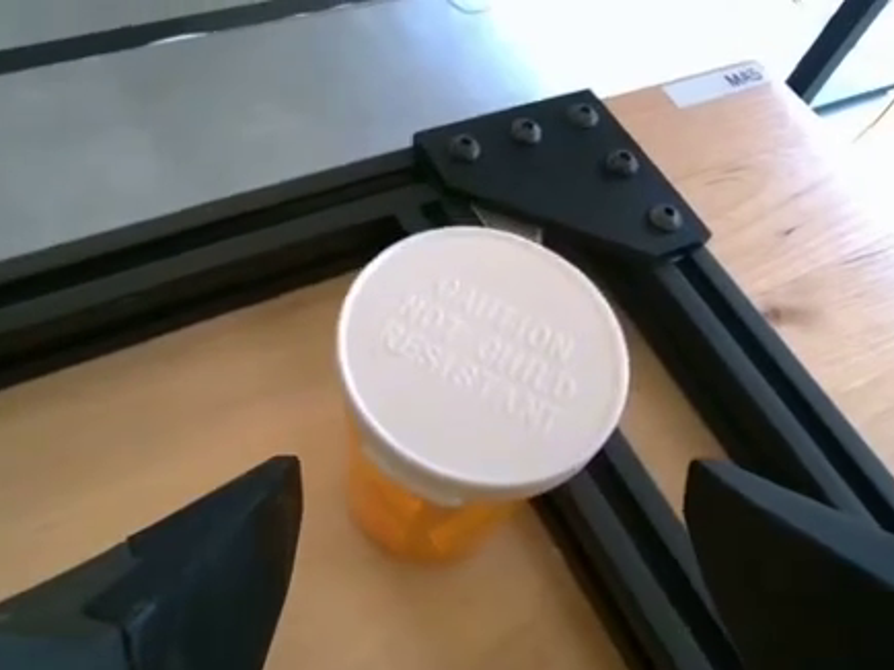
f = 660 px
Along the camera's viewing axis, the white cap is 3.8 inches out.
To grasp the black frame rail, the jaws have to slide right.
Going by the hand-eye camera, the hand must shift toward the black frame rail down.
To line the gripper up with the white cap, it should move 0.1 inches left and 0.8 inches up.
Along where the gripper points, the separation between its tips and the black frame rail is 1.0 inches.
